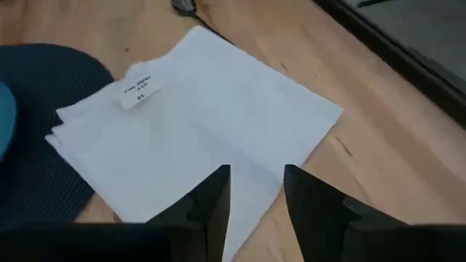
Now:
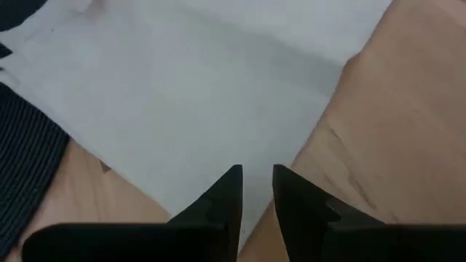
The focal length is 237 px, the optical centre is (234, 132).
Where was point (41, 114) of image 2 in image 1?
[74, 171]
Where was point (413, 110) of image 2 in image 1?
hidden
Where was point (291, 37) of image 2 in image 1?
[256, 154]
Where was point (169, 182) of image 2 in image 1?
hidden
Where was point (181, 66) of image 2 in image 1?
[184, 158]
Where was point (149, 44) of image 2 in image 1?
[165, 138]
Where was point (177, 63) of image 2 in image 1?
[182, 155]
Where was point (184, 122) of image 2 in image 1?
[180, 196]
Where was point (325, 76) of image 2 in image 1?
[272, 182]
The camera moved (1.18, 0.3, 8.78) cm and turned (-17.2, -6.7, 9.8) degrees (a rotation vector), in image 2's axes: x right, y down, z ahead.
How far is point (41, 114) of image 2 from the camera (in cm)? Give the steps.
In image 1: (74, 171)
Lens distortion: small
Corrected for the turn = (74, 171) rotated by (17.2, 6.7, -9.8) degrees = (116, 122)
Parallax in x = 116 - 41 = 75 px
Pixels from centre = 116 - 234 = -118 px
Depth = (focal length * move right - pixels from centre * move ahead) / parallax = (237 * 1.18 - (-118) * 8.78) / 75 = (279.66 - (-1036.04)) / 75 = 1315.7 / 75 = 17.5 cm
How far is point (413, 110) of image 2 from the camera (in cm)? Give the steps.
In image 1: hidden, so can't triangulate
Depth: about 11.9 cm
